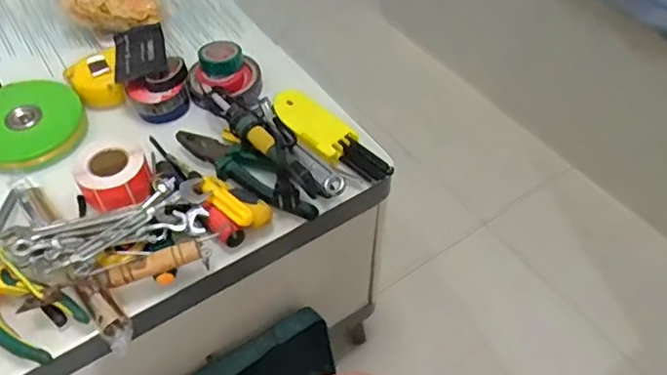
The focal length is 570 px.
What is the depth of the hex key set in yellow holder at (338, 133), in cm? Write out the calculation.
Edges: (275, 96), (384, 179)
True size across the line of sight ≈ 15.7 cm
Size in pixels = √((384 - 275)² + (179 - 96)²) = 137 px
Distance from the camera = focal length · true size / size in pixels = 570 · 15.7 / 137 = 65.3 cm
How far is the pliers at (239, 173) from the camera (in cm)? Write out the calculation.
Edges: (175, 135), (317, 209)
True size across the line of sight ≈ 17.3 cm
Size in pixels = √((317 - 175)² + (209 - 135)²) = 160 px
Distance from the camera = focal length · true size / size in pixels = 570 · 17.3 / 160 = 61.6 cm
